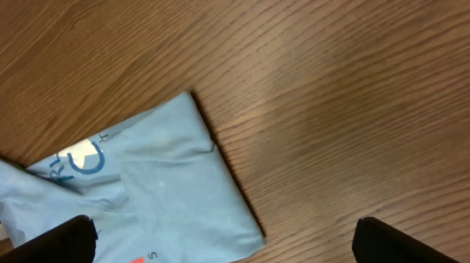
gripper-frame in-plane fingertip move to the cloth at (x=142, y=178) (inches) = left: 4.1, down: 5.1
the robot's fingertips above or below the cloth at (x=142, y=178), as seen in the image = below
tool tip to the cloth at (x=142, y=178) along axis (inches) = 8.7
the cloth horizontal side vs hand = left
